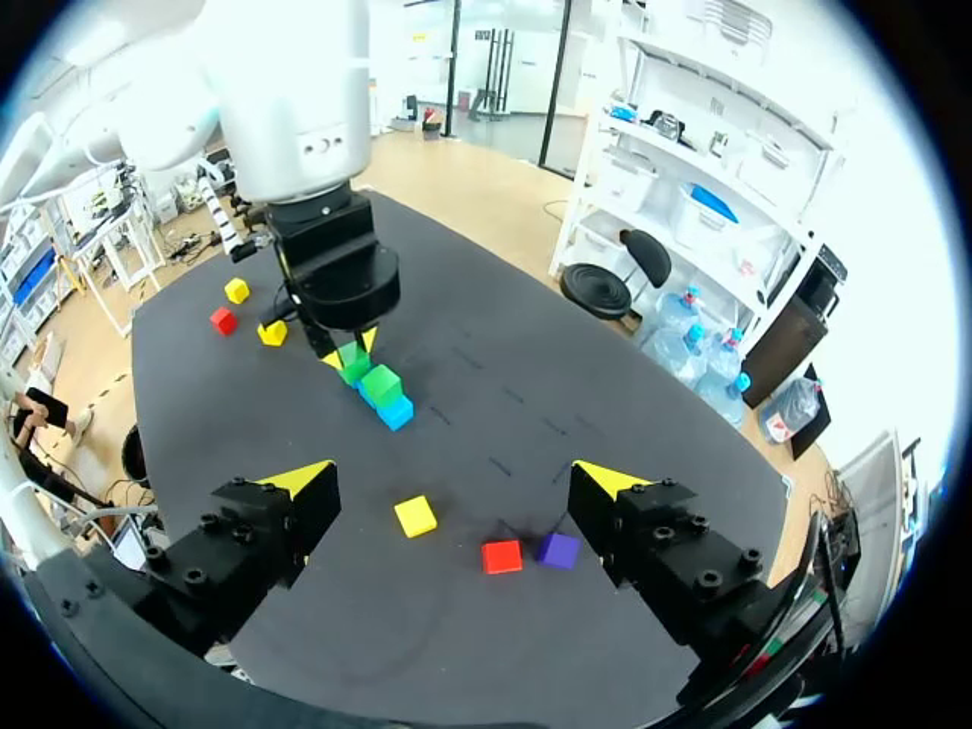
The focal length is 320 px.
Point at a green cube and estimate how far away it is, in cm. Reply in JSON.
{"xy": [383, 386], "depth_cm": 31.6}
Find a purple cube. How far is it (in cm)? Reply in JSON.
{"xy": [558, 550], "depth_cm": 24.9}
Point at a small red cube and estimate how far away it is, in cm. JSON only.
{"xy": [501, 555], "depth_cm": 24.5}
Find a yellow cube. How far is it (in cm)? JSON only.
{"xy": [416, 517], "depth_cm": 26.3}
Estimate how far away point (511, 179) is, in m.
2.733
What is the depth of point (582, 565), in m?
0.263
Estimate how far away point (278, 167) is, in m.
0.131
